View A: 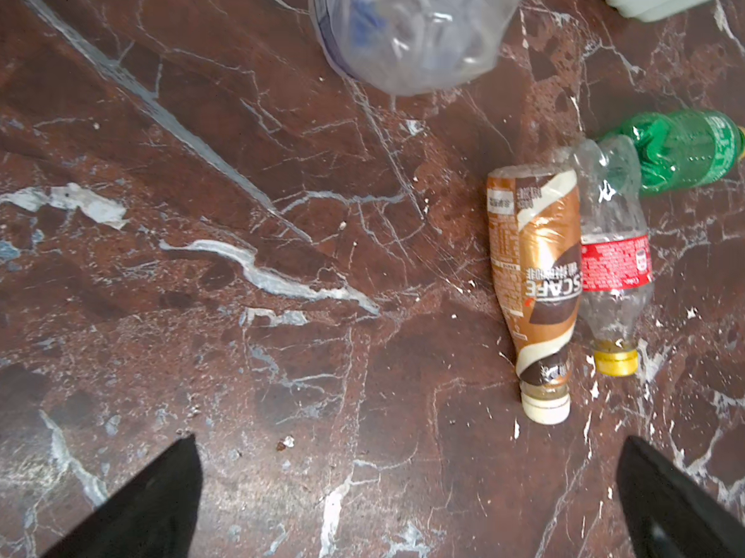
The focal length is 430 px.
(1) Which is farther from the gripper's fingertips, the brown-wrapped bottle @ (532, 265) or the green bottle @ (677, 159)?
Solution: The green bottle
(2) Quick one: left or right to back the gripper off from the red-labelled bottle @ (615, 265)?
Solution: Left
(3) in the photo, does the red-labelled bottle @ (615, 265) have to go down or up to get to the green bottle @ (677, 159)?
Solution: Up
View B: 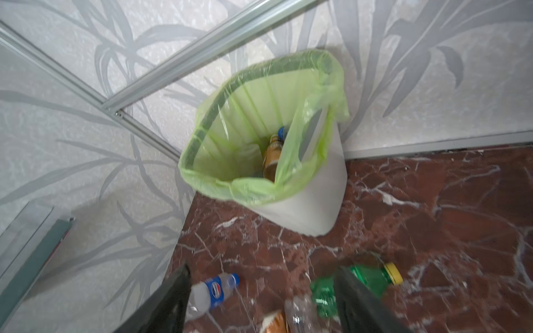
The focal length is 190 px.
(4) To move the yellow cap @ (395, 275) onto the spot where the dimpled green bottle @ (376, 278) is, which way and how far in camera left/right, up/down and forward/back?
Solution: Left: 0.027 m, then down: 0.009 m, then forward: 0.009 m
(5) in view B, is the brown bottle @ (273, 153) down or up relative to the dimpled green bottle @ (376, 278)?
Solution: Up
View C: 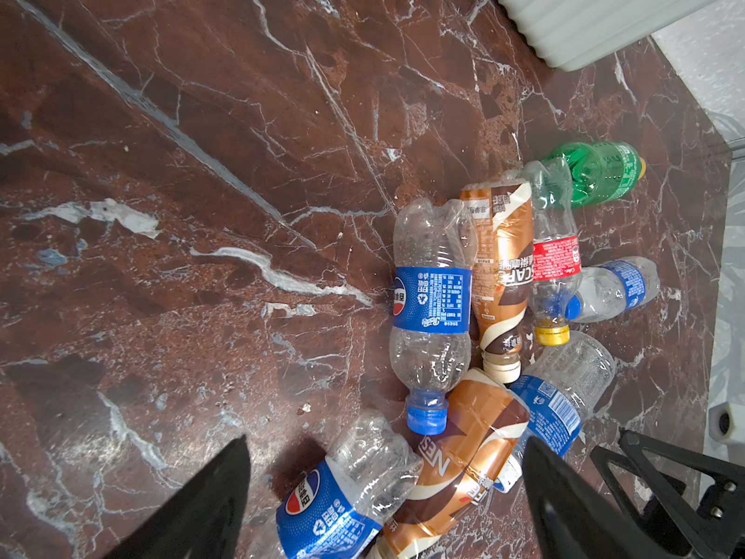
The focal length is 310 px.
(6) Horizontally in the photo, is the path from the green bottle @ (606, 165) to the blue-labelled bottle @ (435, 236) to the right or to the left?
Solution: Left
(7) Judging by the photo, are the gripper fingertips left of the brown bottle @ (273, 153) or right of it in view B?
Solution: Left
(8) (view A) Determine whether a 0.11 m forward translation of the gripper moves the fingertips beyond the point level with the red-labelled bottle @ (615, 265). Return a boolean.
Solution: False
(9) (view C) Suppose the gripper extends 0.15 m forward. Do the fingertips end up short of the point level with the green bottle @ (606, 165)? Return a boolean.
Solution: True
